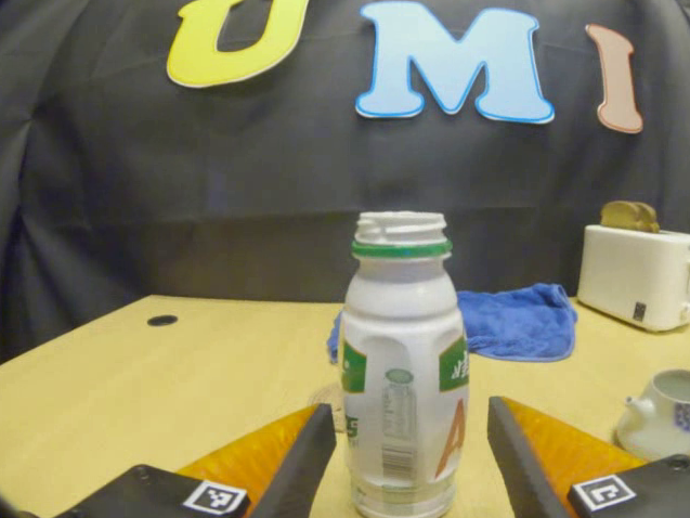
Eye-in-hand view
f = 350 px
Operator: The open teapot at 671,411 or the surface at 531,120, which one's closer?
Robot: That's the open teapot at 671,411.
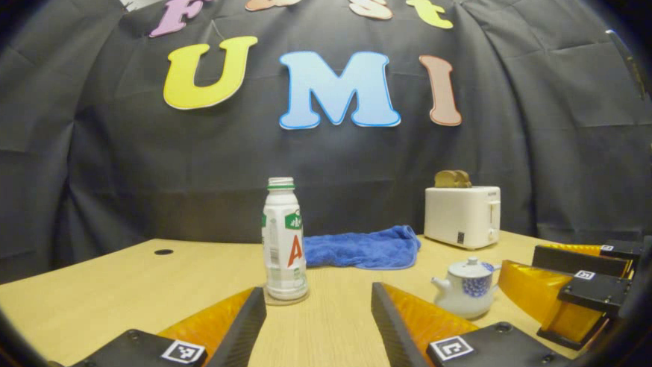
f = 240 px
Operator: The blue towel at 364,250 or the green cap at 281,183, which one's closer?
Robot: That's the green cap.
